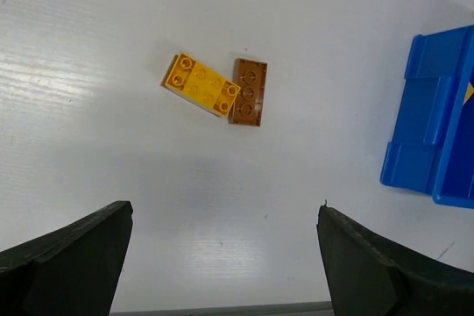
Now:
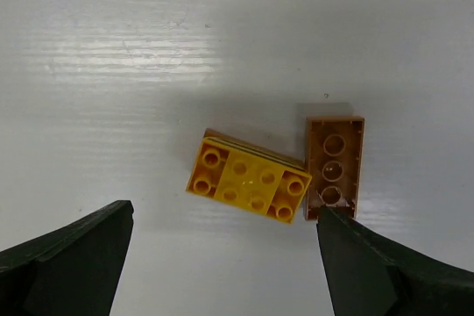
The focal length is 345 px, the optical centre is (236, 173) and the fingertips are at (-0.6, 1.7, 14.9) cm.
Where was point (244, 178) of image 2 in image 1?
[202, 80]
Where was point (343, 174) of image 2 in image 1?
[254, 96]
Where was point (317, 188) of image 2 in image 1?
[239, 104]
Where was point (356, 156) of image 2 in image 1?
[262, 85]
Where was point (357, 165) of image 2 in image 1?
[262, 91]
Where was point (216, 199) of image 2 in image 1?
[184, 92]
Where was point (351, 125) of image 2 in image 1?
[260, 66]
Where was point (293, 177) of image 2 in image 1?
[231, 85]
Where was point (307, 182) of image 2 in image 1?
[238, 90]
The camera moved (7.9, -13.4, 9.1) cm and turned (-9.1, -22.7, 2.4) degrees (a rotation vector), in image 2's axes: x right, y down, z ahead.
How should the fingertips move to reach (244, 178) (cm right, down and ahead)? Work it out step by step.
Match in image 1: (202, 80)
Lens distortion: small
Corrected for the turn = (202, 80) rotated by (9.1, 22.7, -2.4) degrees = (339, 11)
Parallax in y = 11 - 178 = -167 px
Pixels from centre = 11 - 173 = -162 px
Depth = (focal length * move down - pixels from centre * move ahead) / parallax = (345 * (-13.4) - (-162) * 9.1) / (-167) = (-4623 - (-1474.2)) / (-167) = -3148.8 / (-167) = 18.9 cm
Right of the camera = (x - centre x) * depth / focal length = (244 - 236) * 18.9 / 345 = 0.4 cm
Down from the camera = (y - centre y) * depth / focal length = (178 - 173) * 18.9 / 345 = 0.3 cm
Offset = (right, down, depth) - fingertips = (0.4, 0.3, 18.9) - (-0.6, 1.7, 14.9) = (1.0, -1.4, 4.0) cm
Would closing now pinch that exact spot? no
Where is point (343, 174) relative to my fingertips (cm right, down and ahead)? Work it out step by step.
Match in image 1: (254, 96)
Lens distortion: small
Corrected for the turn = (254, 96) rotated by (9.1, 22.7, -2.4) degrees = (402, 19)
Parallax in y = 19 - 174 = -155 px
Pixels from centre = 19 - 173 = -154 px
Depth = (focal length * move down - pixels from centre * move ahead) / parallax = (345 * (-13.4) - (-154) * 9.1) / (-155) = (-4623 - (-1401.4)) / (-155) = -3221.6 / (-155) = 20.8 cm
Right of the camera = (x - centre x) * depth / focal length = (343 - 236) * 20.8 / 345 = 6.5 cm
Down from the camera = (y - centre y) * depth / focal length = (174 - 173) * 20.8 / 345 = 0.1 cm
Offset = (right, down, depth) - fingertips = (6.5, 0.1, 20.8) - (-0.6, 1.7, 14.9) = (7.1, -1.6, 5.9) cm
Would closing now pinch that exact spot? no
